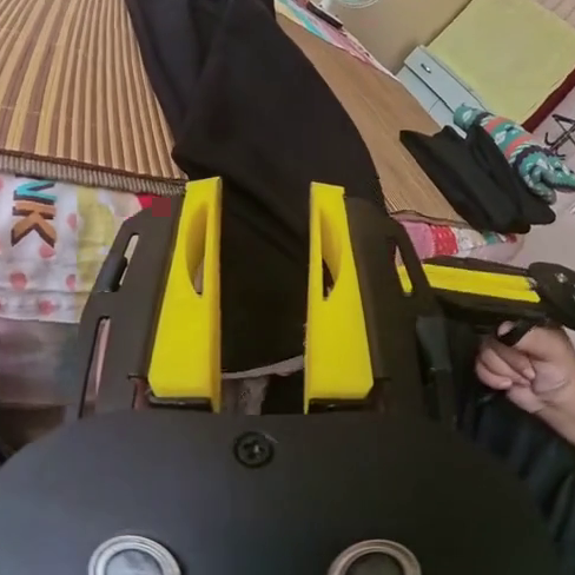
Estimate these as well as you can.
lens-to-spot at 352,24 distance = 167.9 centimeters
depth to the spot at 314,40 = 87.7 centimeters
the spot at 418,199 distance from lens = 53.3 centimeters
